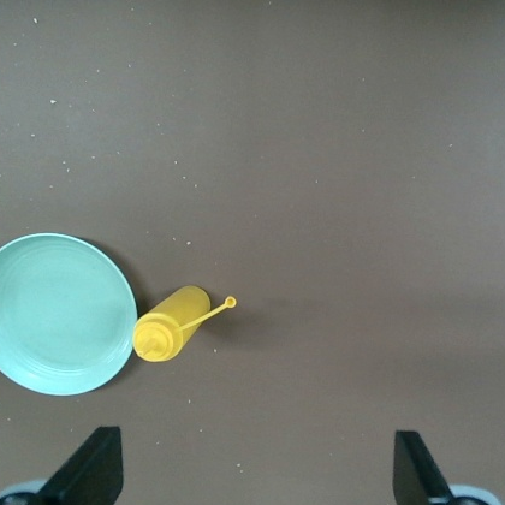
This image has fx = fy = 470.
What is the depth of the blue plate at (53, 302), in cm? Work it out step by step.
Physical size ≈ 19.6 cm
Edge pixels: (40, 392), (66, 236)
Size in the image = √((66 - 40)² + (392 - 236)²) = 158 px
Depth = focal length × physical size / size in the image = 470 × 19.6 / 158 = 58.3 cm
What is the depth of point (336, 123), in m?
0.53
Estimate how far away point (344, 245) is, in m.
0.55
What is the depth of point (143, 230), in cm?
55.5
